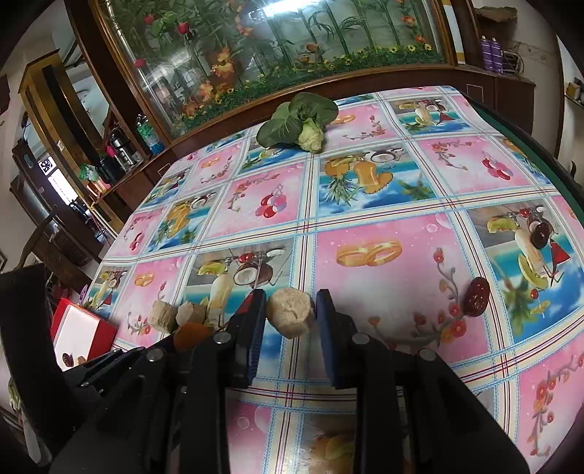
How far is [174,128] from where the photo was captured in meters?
1.190

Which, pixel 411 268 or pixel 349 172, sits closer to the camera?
pixel 411 268

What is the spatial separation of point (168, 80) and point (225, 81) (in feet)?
1.273

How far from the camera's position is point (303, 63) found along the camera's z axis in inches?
35.24

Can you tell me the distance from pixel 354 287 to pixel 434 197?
0.402 feet

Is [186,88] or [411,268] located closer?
[411,268]

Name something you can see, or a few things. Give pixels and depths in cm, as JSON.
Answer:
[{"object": "dark red date", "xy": [476, 296], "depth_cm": 9.9}]

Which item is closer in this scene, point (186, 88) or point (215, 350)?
point (215, 350)

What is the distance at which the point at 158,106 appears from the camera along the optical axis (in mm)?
1065

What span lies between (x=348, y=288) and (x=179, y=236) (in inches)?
9.78

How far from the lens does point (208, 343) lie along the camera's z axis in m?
0.072

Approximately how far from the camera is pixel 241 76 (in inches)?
37.92

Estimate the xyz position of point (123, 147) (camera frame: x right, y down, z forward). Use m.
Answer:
(-1.315, -0.737, 1.307)

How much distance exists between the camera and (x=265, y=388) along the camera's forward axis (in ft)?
0.417

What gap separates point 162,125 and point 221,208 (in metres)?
1.298

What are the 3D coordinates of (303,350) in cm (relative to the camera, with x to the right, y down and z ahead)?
(1.0, 7.4, 13.8)

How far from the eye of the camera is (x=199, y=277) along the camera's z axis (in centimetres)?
22.3

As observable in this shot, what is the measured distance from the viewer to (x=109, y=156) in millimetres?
1190
